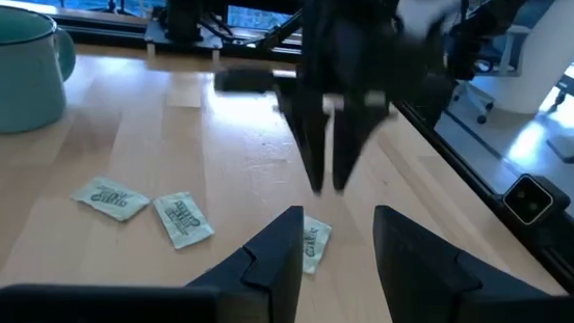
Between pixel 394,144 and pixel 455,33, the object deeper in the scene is pixel 455,33.
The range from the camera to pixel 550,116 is 297.1cm.
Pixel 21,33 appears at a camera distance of 35.8cm.
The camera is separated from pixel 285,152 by 41.2cm.
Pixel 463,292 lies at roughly 5.5cm from the camera.
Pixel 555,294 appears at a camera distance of 30.4cm.
